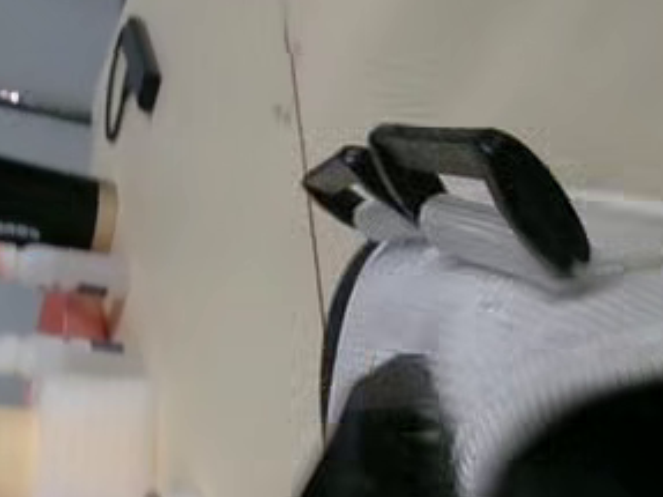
How much farther from the camera is the spot at pixel [19, 357] than the spot at pixel [490, 19]?

~25.7 cm

How much farther from the camera is the spot at pixel [91, 232] than the spot at pixel [285, 63]?

~25.5 cm

How much farther from the camera is the spot at pixel [31, 206] than the spot at pixel [160, 463]?

~17.2 cm

Kindly provide the distance between the spot at pixel [160, 463] and the spot at pixel [91, 232].

~23.6 cm

Distance of the spot at pixel [31, 206] relative to the spot at pixel [329, 61]?

~34.7 cm

Tell me the distance between the camera and the spot at pixel [329, 61].

~33.2 cm

